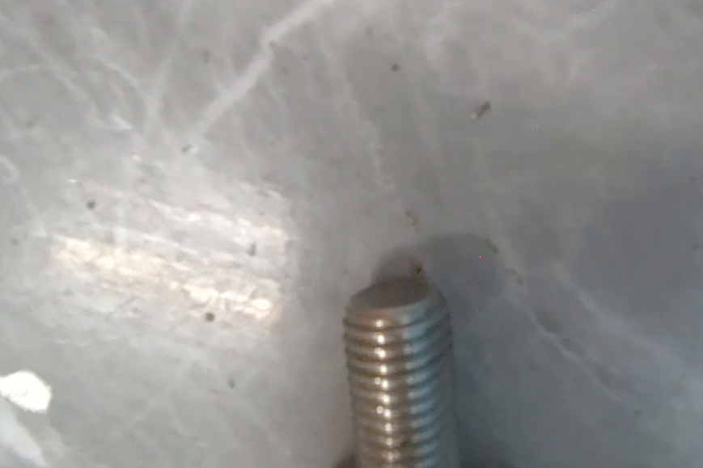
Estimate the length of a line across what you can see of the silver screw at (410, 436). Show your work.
Real size ≈ 1.5 cm
Edges: (354, 442), (456, 432)
Apparent size = sqrt((456 - 354)^2 + (442 - 432)^2) = 102 px
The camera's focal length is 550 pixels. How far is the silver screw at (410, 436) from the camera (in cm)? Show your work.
Depth = focal length * real size / apparent size = 550 * 1.5 / 102 = 8.1 cm
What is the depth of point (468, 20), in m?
0.075
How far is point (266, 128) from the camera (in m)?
0.079
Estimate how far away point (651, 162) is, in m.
0.080
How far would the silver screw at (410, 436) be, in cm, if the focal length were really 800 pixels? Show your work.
Depth = focal length * real size / apparent size = 800 * 1.5 / 102 = 11.8 cm
